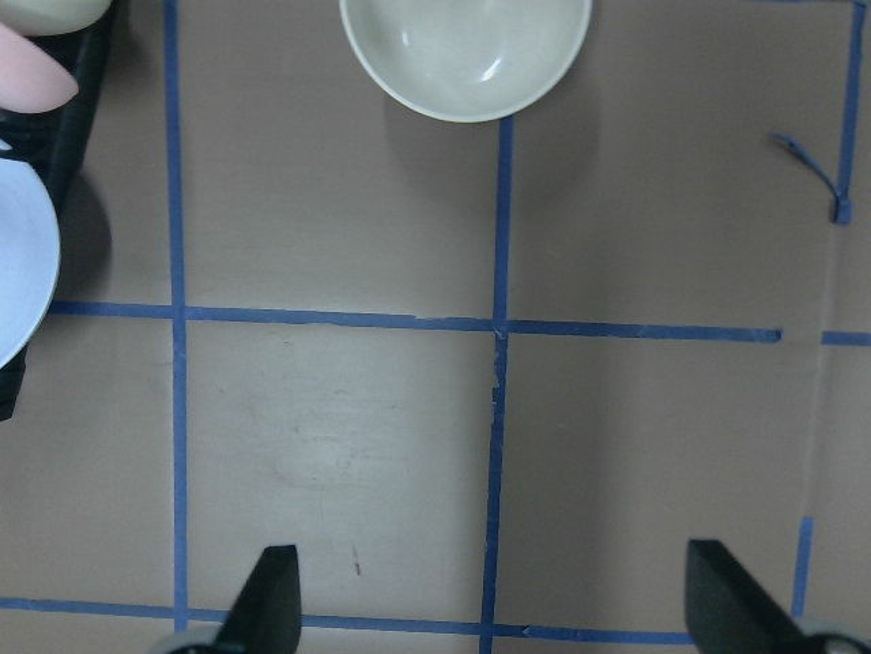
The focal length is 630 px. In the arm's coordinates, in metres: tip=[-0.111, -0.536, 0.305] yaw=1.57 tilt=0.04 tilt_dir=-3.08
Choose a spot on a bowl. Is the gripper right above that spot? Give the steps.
Bowl: pixel (457, 60)
Spot straight below the gripper: (460, 378)
Offset right in the picture ≈ 0.002 m
Offset up in the picture ≈ 0.223 m
Picture right, in the arm's axes = (cos(yaw), sin(yaw)) = (cos(1.57), sin(1.57)) = (0.001, 1.000)
Picture up, in the arm's axes = (-sin(yaw), cos(yaw)) = (-1.000, 0.001)
Move = offset right * picture right + offset up * picture up = 0.002 * (0.001, 1.000) + 0.223 * (-1.000, 0.001) = (-0.223, 0.002) m
Goal = tip + move = (-0.111, -0.536) + (-0.223, 0.002) = (-0.334, -0.534) m
Distance to move = sqrt((-0.223)^2 + 0.002^2) = 0.223 m
Lined up (within 0.02 m)? 0.223 >= 0.02, so no
